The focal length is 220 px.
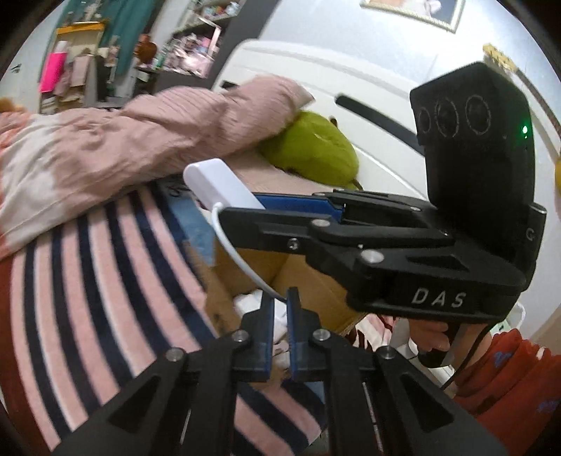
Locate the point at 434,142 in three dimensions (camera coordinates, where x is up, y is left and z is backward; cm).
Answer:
(5.5, -9.0, -9.2)

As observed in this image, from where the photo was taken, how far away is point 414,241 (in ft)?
0.215

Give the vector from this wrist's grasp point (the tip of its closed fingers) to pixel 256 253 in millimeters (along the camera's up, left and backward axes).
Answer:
(13, 32, -166)

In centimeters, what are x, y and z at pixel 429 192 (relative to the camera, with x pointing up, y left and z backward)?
(2.9, -9.6, -11.2)

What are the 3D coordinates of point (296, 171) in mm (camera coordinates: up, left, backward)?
(209, -54, -664)

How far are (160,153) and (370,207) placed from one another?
41.8 centimetres

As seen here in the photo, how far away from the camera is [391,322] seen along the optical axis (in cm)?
42.3

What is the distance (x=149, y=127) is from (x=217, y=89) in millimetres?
1036

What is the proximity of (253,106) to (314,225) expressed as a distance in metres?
0.529

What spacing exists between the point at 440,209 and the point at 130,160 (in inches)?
18.51

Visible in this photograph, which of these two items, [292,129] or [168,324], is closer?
[168,324]

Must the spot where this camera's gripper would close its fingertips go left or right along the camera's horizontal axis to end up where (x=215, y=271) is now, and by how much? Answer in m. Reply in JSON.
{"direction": "left", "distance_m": 0.081}

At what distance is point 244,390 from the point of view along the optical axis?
0.779ft

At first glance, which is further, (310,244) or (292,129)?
(292,129)

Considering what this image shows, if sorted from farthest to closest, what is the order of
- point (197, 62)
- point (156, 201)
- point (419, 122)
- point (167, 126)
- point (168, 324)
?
point (197, 62) → point (156, 201) → point (167, 126) → point (168, 324) → point (419, 122)

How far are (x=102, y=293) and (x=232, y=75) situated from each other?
1.315 m

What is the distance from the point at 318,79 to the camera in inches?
28.38

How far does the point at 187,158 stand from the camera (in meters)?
0.473

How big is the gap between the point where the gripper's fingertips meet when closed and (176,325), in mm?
227

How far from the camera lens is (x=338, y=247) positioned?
6.5 centimetres

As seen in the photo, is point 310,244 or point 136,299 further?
point 136,299

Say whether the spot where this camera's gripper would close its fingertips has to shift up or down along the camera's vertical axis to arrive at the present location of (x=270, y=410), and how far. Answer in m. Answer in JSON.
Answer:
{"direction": "down", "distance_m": 0.203}

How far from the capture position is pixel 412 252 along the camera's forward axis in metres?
0.062

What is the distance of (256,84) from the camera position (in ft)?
1.576

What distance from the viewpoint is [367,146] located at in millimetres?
668

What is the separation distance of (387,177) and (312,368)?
0.722 m

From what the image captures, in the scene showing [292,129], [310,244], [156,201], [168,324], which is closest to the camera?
[310,244]
